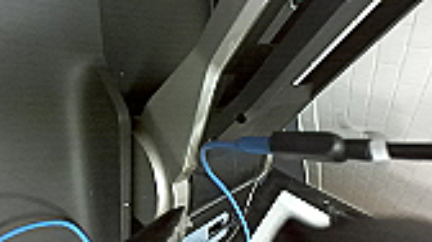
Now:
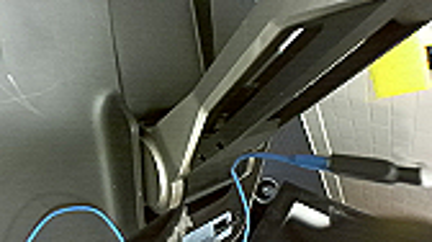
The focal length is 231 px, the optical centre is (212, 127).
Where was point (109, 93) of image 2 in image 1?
[87, 65]
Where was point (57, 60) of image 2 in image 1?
[4, 4]
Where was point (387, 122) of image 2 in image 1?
[383, 117]
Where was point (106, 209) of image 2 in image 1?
[80, 220]
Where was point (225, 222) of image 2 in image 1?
[219, 224]
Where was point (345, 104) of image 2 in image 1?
[345, 93]
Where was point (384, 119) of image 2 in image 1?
[381, 114]
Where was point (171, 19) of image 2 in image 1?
out of view
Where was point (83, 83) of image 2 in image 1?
[48, 46]
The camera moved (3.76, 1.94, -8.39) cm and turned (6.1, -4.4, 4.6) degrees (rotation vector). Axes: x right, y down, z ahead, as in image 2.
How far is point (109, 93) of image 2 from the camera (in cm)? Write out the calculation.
In image 1: (87, 65)
Lens distortion: small
Corrected for the turn = (87, 65) rotated by (-6.1, 4.4, -4.6) degrees = (108, 101)
Disparity in y = 101 - 93 = 8 px, too small to triangulate
Estimated depth ≈ 32.3 cm
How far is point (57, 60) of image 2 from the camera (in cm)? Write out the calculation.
In image 1: (4, 4)
Lens distortion: small
Corrected for the turn = (4, 4) rotated by (-6.1, 4.4, -4.6) degrees = (35, 55)
Disparity in x = 35 - 57 = -22 px
Pixels from centre = 35 - 212 = -177 px
Depth = (focal length · move right - pixels from centre · move ahead) / disparity = (231 · 3.76 - (-177) · (-8.39)) / (-22) = (868.56 - 1485.03) / (-22) = -616.47 / (-22) = 28.0 cm
